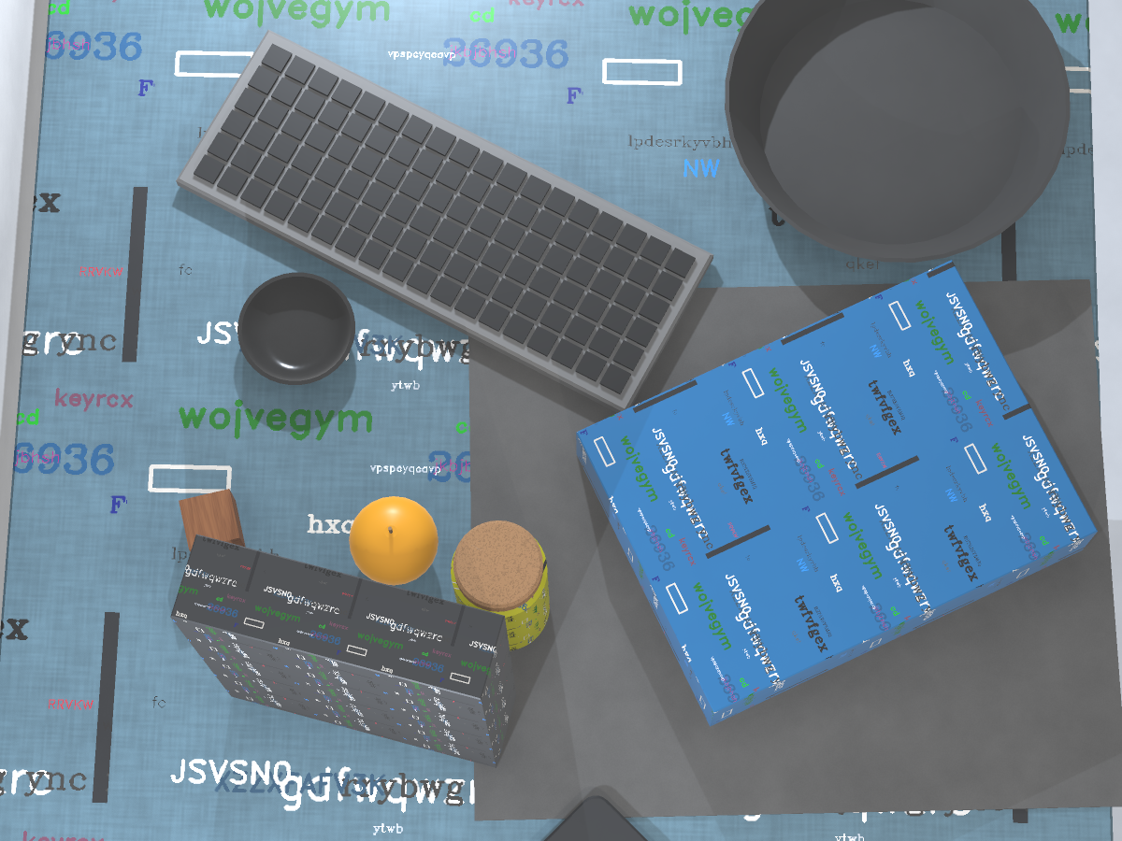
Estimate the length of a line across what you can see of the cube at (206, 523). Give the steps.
Real span: about 3.7 cm
Edge pixels: (184, 528), (239, 517)
Span in pixels = sqrt((239 - 184)^2 + (528 - 517)^2) = 56 px
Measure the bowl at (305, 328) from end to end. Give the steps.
Real span: about 8.1 cm
Edge pixels: (237, 328), (354, 328)
Span in pixels = 354 - 237 = 117 px
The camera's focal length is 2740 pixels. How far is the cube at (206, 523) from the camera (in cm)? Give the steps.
Depth = focal length * real span / span in pixels = 2740 * 3.7 / 56 = 181.0 cm
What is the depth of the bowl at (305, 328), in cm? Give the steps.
Depth = focal length * real span / span in pixels = 2740 * 8.1 / 117 = 189.7 cm
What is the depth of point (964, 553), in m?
1.801
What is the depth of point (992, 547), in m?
1.802
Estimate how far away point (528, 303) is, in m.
1.893
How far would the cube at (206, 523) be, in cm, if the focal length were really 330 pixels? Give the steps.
Depth = focal length * real span / span in pixels = 330 * 3.7 / 56 = 21.8 cm
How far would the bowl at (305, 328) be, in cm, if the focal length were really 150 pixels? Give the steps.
Depth = focal length * real span / span in pixels = 150 * 8.1 / 117 = 10.4 cm
